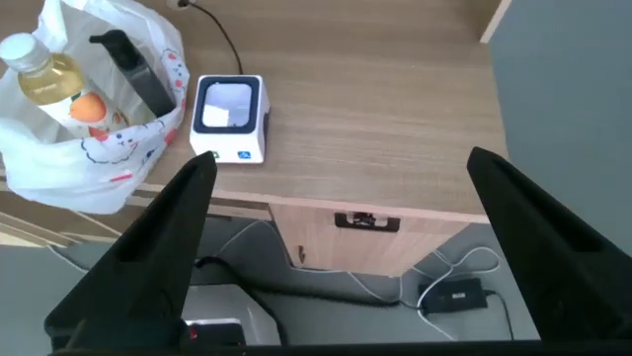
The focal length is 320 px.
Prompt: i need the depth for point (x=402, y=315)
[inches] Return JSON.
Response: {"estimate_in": 42.0}

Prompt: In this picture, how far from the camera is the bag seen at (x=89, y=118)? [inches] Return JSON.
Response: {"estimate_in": 16.3}

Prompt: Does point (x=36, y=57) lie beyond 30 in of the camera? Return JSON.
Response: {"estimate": false}

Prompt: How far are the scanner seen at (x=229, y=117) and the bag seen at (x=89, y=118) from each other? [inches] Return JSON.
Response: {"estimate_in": 7.0}

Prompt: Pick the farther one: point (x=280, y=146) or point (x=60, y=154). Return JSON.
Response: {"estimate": "point (x=280, y=146)"}

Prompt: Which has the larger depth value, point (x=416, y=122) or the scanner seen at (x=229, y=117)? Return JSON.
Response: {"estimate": "point (x=416, y=122)"}

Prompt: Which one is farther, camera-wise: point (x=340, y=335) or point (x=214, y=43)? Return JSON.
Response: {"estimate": "point (x=340, y=335)"}

